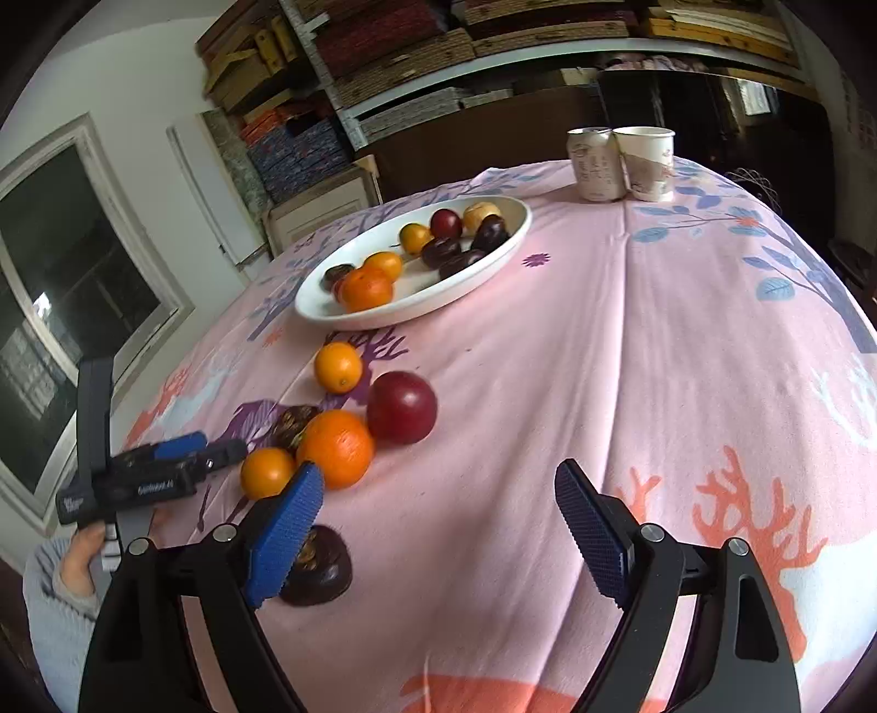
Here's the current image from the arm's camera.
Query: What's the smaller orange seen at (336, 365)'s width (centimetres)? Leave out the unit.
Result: 3.4
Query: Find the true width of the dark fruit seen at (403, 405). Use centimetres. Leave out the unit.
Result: 3.7
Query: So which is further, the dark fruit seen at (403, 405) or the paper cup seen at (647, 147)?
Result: paper cup
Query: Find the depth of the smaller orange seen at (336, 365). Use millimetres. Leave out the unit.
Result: 226
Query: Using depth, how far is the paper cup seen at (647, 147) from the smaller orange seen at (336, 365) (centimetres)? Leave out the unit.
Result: 37.1
